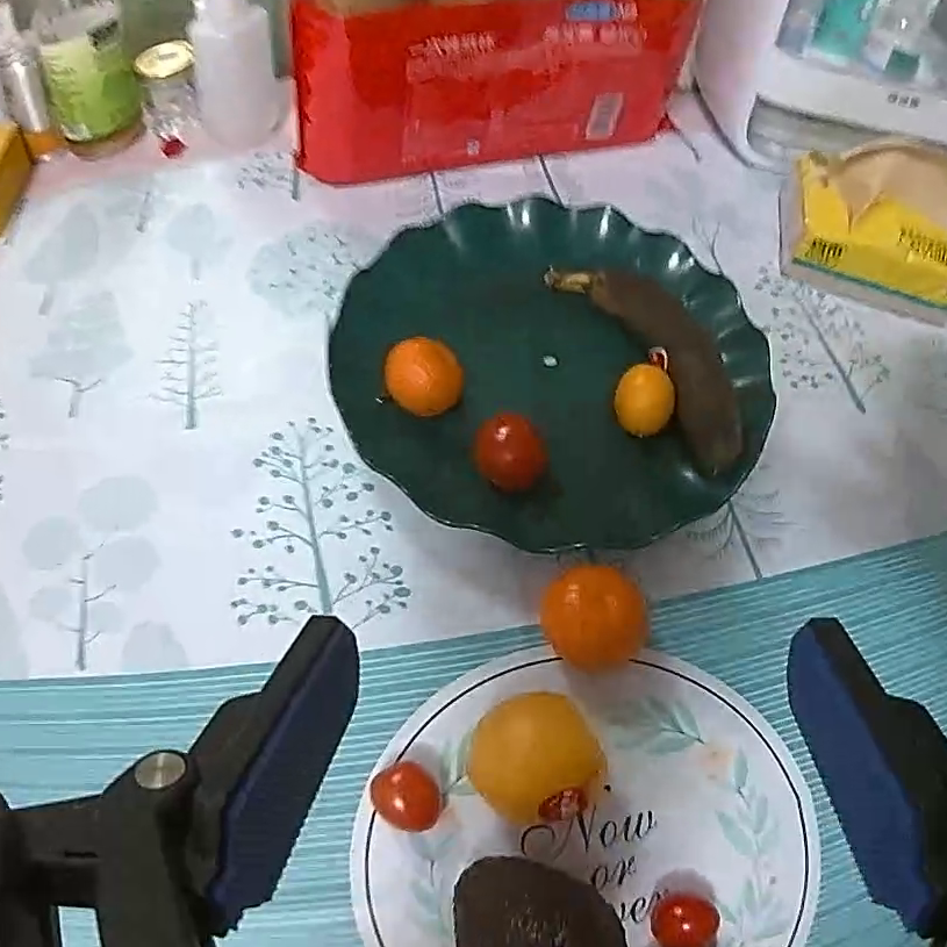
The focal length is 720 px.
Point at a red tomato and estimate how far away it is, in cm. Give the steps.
Pixel: (508, 451)
Edge pixels: (481, 424), (537, 480)
Span in the image = sqrt((537 - 481)^2 + (480 - 424)^2) = 79 px
Physical span: about 3.8 cm
Depth = focal length * physical span / span in the image = 720 * 3.8 / 79 = 34.6 cm
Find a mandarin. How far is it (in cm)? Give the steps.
Pixel: (423, 375)
Edge pixels: (382, 371), (464, 383)
Span in the image = sqrt((464 - 382)^2 + (383 - 371)^2) = 83 px
Physical span: about 4.1 cm
Depth = focal length * physical span / span in the image = 720 * 4.1 / 83 = 35.6 cm
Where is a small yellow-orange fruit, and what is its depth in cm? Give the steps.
Pixel: (643, 397)
Edge pixels: (643, 363), (643, 437)
Span in the image = 437 - 363 = 74 px
Physical span: about 3.8 cm
Depth = focal length * physical span / span in the image = 720 * 3.8 / 74 = 37.0 cm
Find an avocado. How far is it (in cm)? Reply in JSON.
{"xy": [539, 935], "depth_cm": 20.1}
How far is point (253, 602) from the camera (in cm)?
30.5
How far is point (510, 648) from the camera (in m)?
0.313
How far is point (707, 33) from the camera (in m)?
0.536
